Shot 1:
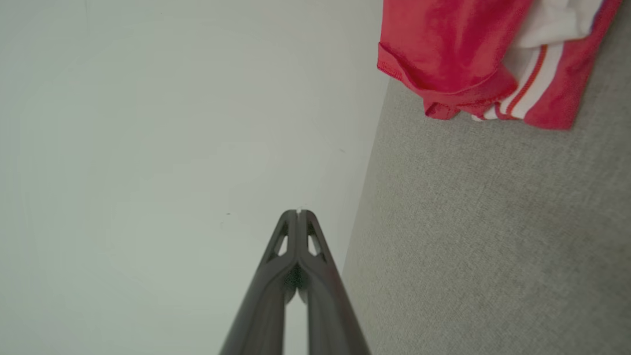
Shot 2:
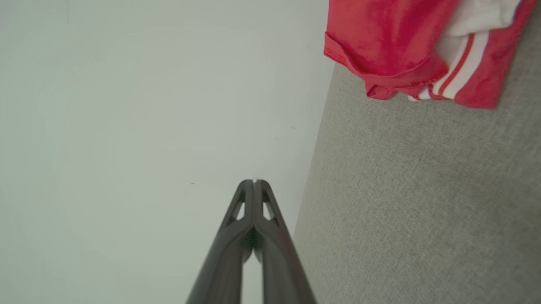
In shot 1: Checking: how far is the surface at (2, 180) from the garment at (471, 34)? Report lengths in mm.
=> They're about 667 mm apart.
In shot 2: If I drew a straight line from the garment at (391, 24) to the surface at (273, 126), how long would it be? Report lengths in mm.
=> Approximately 274 mm.
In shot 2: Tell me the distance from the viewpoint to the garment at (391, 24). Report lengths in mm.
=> Its depth is about 145 mm.
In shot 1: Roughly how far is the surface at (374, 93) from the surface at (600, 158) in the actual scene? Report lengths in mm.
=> Best guess: 307 mm.
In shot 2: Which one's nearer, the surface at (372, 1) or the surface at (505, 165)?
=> The surface at (505, 165).
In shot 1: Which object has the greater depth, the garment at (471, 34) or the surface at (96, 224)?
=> The surface at (96, 224).
